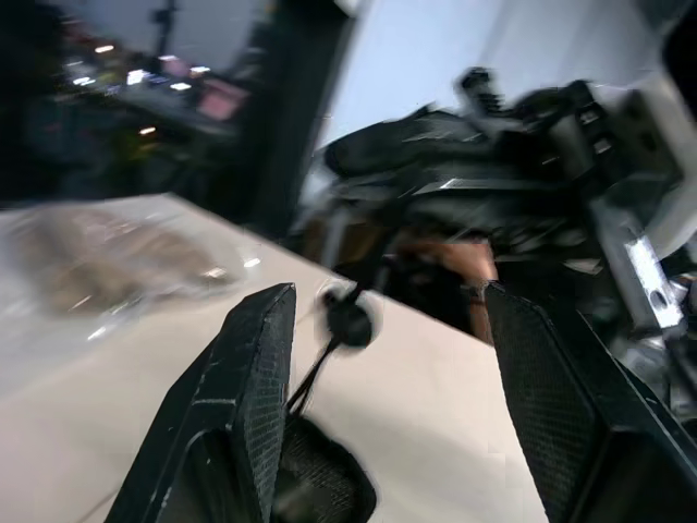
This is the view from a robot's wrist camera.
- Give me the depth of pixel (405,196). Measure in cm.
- About 10 cm
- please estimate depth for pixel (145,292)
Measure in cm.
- About 45 cm
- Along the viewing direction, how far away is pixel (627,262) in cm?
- About 11 cm
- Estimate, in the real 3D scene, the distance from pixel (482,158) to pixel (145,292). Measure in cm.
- About 42 cm
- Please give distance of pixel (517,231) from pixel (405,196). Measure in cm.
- About 4 cm
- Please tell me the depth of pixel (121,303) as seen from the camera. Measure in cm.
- About 43 cm
